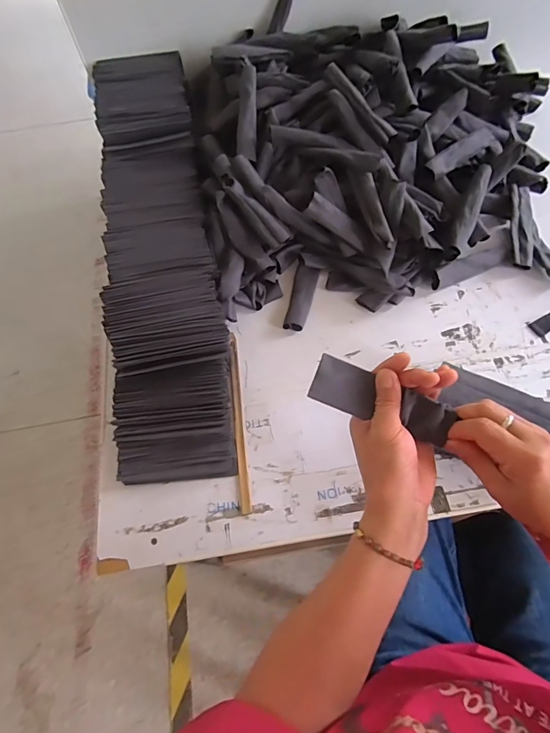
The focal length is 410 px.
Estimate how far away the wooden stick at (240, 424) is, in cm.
58.0
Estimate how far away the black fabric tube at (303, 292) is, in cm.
65.4
